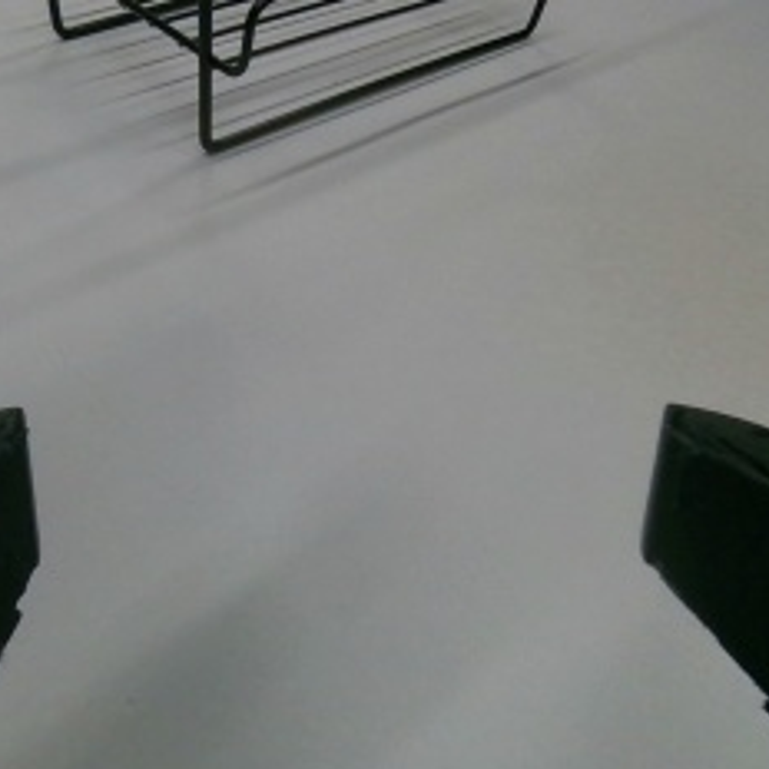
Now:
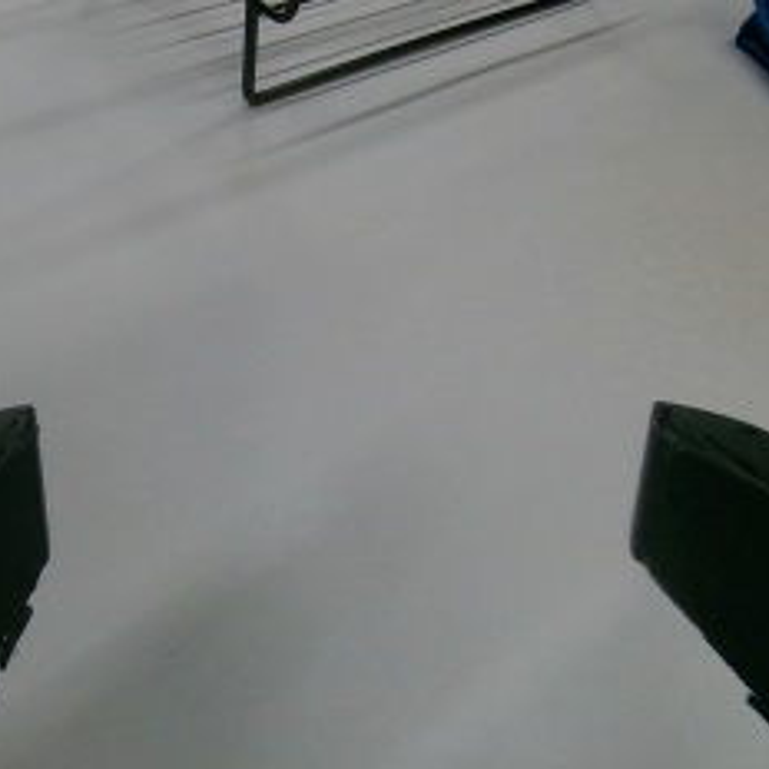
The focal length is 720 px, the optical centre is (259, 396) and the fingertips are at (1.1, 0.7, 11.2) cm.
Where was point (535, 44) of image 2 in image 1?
[483, 85]
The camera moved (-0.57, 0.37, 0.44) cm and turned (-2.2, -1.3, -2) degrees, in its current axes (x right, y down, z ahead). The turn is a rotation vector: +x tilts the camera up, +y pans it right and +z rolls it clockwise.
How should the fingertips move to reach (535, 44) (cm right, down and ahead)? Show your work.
In image 1: (483, 85)
Lens distortion: small
Corrected for the turn = (483, 85) rotated by (2.2, 1.3, 2) degrees = (517, 58)
Disparity in x = 517 - 535 = -18 px
Pixels from centre = 517 - 259 = 258 px
Depth = (focal length * move right - pixels from centre * move ahead) / disparity = (720 * (-0.57) - 258 * 0.44) / (-18) = (-410.4 - 113.52) / (-18) = -523.92 / (-18) = 29.1 cm
Right of the camera ≈ 11.3 cm
Down from the camera ≈ -14.4 cm
Offset = (right, down, depth) - fingertips = (11.3, -14.4, 29.1) - (1.1, 0.7, 11.2) = (10.2, -15.1, 17.9) cm
Between the fingers? no
